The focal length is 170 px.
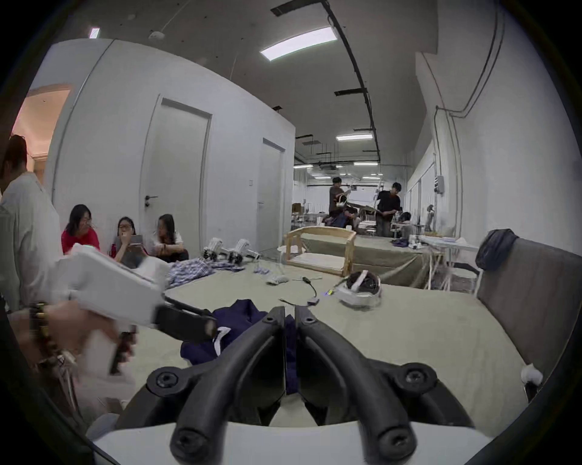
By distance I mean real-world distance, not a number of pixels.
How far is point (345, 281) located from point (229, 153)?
8.322ft

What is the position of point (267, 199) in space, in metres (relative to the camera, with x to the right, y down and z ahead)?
(-0.495, -0.699, 3.566)

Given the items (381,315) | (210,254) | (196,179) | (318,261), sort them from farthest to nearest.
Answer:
(196,179) → (318,261) → (210,254) → (381,315)

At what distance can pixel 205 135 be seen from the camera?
2.054 metres

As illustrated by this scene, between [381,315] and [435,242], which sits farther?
[435,242]

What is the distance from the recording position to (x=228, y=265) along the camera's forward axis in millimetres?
1098

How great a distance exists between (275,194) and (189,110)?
8.137 ft

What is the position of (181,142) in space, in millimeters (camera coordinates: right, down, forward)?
(-1436, -1193, 1768)

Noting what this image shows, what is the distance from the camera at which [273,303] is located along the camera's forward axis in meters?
0.697

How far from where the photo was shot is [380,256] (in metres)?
1.841

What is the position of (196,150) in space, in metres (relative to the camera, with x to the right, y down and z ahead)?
(-1.310, -1.151, 1.988)

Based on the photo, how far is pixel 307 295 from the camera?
79.1cm

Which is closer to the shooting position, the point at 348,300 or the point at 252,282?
the point at 348,300

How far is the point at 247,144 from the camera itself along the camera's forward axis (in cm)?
273.0

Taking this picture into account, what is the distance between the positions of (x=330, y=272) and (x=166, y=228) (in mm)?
1756

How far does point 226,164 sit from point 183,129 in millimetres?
882

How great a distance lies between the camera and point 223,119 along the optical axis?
2200 millimetres

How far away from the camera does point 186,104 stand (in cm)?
162.0

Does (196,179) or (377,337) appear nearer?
(377,337)

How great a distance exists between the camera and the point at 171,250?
1515 mm

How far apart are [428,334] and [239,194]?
2.893 meters

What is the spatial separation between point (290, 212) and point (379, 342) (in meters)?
3.951

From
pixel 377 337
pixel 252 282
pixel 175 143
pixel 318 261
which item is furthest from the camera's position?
pixel 175 143
